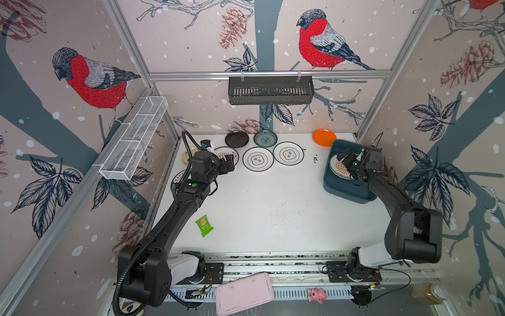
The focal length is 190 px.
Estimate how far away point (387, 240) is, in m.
0.49
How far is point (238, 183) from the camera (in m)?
1.00
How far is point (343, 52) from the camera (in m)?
0.89
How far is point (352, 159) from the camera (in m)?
0.82
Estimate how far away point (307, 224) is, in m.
0.87
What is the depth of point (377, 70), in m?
0.94
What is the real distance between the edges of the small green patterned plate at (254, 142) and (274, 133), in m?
0.14
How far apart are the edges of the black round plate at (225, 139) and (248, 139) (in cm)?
14.9
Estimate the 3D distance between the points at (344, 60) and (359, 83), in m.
0.17
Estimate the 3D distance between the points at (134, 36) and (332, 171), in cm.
111.9
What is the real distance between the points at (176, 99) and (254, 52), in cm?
50.7
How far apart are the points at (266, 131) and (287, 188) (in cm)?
40.9
